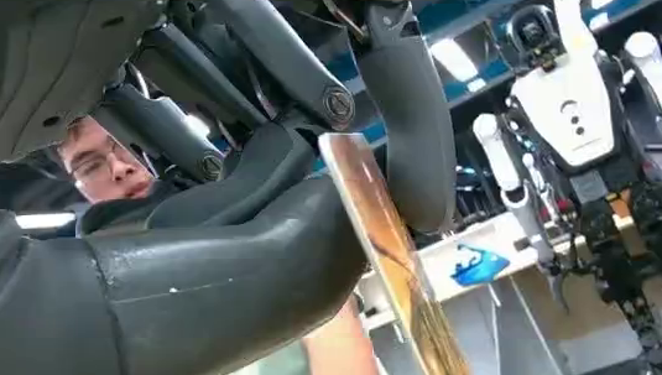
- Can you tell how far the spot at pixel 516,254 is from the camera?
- 2.58 m
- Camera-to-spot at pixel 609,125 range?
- 1.72 m
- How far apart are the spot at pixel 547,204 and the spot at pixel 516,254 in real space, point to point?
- 0.71 m
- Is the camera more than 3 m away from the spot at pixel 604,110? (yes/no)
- No
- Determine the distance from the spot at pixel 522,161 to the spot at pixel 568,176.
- 0.19 m
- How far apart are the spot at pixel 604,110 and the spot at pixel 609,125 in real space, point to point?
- 0.05 m
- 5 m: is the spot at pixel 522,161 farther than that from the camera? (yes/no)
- No
